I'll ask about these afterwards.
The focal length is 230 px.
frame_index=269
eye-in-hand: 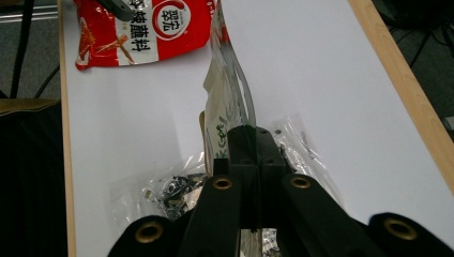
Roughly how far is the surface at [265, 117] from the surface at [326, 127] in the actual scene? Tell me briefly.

Roughly 9.4 cm in a straight line.

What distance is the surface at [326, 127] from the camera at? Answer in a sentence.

The camera is 35.3 cm from the surface at [326, 127].

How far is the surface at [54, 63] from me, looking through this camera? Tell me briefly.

103.7 cm or so.

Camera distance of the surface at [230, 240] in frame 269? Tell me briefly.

4.9 cm or so.

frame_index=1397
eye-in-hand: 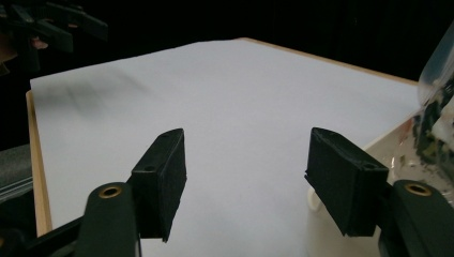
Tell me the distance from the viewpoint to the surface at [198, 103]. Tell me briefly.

Depth: 35.5 cm.

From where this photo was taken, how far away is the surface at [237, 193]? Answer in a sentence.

Its depth is about 21.1 cm.

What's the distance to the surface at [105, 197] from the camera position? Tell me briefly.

Somewhere near 6.1 cm.

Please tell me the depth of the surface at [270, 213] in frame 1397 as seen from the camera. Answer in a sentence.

That's 19.2 cm.

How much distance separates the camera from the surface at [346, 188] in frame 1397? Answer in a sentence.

The camera is 7.4 cm from the surface at [346, 188] in frame 1397.

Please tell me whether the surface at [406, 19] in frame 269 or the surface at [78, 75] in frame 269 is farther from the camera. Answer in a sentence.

The farther one is the surface at [406, 19] in frame 269.

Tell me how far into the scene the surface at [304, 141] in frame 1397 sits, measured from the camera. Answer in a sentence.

Its depth is about 26.9 cm.

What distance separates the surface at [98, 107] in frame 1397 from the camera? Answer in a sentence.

It's about 35.5 cm away.

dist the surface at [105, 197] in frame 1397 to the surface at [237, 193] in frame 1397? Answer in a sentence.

My estimate is 16.1 cm.

